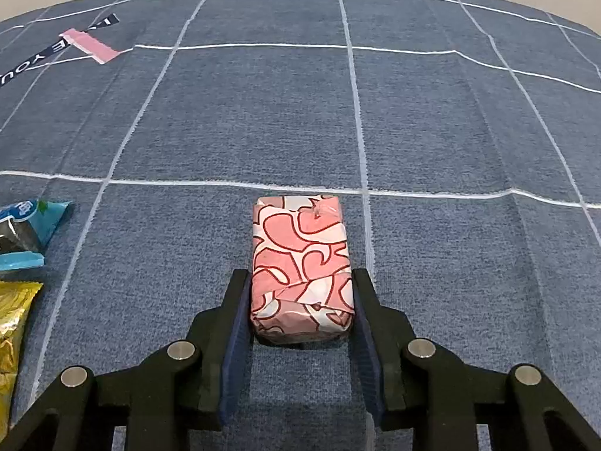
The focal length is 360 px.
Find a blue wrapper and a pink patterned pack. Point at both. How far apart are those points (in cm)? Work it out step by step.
Blue wrapper: at (21, 229), depth ~ 12.1 cm
Pink patterned pack: at (301, 279), depth ~ 10.8 cm
Difference in the image plane ~ 12.0 cm
Depth difference = 12.1 - 10.8 = 1.3 cm
Distance = sqrt(difference in the image plane**2 + depth difference**2) = sqrt(12.0**2 + 1.3**2) = 12.1 cm
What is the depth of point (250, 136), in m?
0.181
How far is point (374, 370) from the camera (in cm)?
7.5
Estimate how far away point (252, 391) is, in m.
0.105
